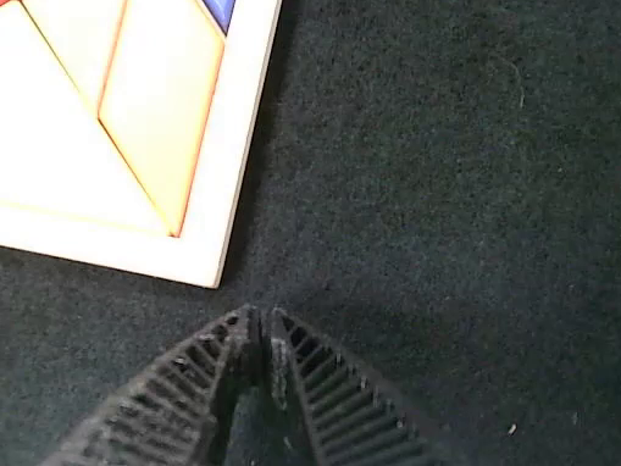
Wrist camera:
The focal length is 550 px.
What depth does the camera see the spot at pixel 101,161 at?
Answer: around 13.6 centimeters
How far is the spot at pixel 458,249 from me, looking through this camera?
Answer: around 14.0 centimeters
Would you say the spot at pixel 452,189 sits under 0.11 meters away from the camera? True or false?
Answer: false
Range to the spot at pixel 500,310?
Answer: around 13.8 centimeters
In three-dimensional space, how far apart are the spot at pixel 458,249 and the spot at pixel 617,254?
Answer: around 3.9 centimeters
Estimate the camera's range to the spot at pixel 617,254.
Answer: around 14.0 centimeters
